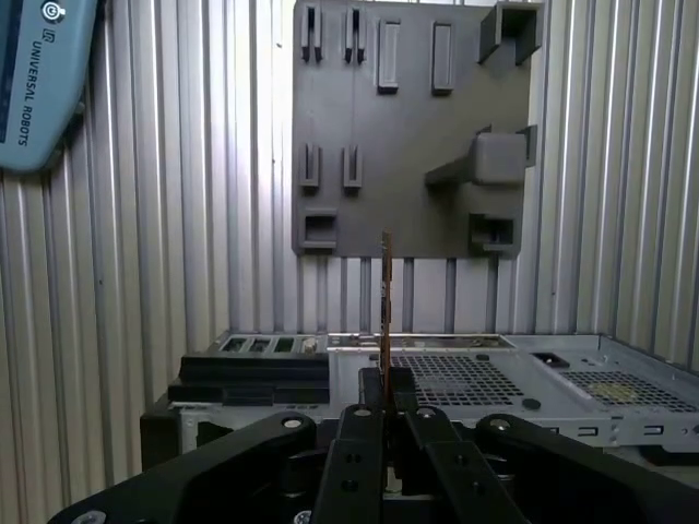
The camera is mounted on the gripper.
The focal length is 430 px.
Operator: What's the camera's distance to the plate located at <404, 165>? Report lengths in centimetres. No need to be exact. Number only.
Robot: 38
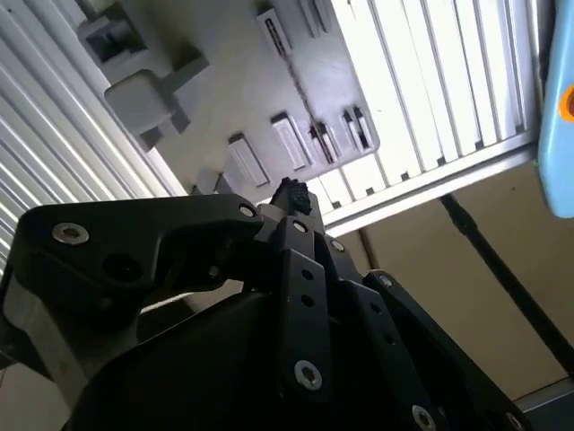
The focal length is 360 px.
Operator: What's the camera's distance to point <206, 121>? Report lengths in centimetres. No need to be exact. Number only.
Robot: 34
